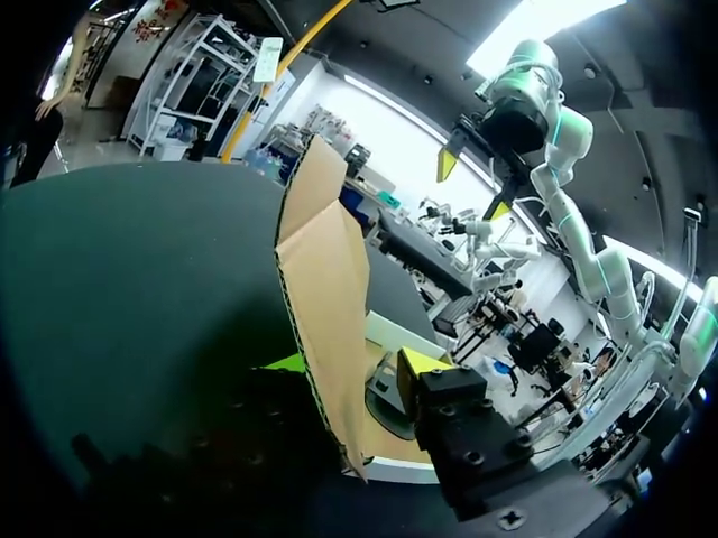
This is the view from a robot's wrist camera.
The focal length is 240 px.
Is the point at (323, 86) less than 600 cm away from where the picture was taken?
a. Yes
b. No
a

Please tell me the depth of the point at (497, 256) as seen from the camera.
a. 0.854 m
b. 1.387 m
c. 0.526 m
b

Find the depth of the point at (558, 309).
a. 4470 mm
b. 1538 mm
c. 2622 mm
a

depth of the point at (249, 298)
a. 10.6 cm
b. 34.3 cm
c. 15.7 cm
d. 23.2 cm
d

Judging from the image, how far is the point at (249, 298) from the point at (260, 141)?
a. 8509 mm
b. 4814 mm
b

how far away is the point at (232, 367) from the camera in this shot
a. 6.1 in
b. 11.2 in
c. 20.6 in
a

